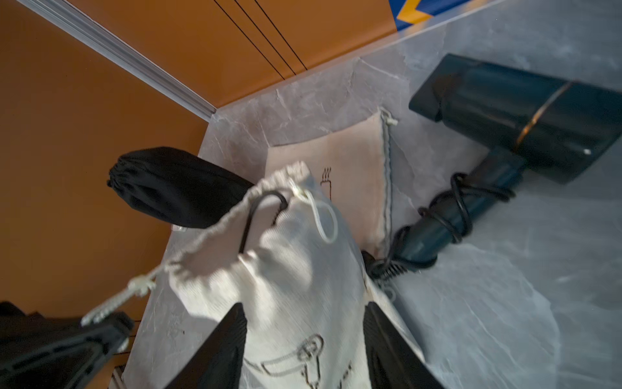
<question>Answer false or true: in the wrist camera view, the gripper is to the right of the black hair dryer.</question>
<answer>false</answer>
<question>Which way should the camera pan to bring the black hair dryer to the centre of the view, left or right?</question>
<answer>right</answer>
